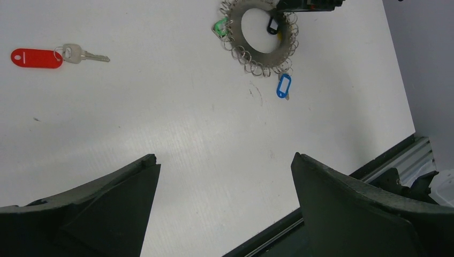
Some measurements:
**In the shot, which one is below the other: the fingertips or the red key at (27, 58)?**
In the shot, the fingertips are below the red key at (27, 58).

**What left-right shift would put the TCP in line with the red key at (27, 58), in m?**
0.237 m left, approximately.

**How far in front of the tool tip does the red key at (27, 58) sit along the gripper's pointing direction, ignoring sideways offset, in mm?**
154 mm from the fingertips.

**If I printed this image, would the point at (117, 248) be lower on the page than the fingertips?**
Yes.

